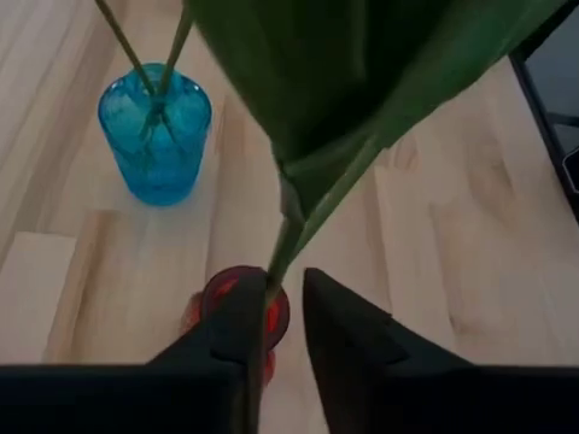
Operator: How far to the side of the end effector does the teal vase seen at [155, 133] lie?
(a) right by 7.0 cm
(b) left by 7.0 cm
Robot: (b)
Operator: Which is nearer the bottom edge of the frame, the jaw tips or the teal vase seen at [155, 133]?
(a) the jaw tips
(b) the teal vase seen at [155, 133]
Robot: (a)
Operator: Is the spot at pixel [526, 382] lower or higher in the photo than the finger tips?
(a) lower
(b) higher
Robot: (a)
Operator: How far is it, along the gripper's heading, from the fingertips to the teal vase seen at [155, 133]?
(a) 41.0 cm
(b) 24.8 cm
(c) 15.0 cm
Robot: (c)
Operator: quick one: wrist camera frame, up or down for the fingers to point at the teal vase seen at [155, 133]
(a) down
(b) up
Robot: (b)
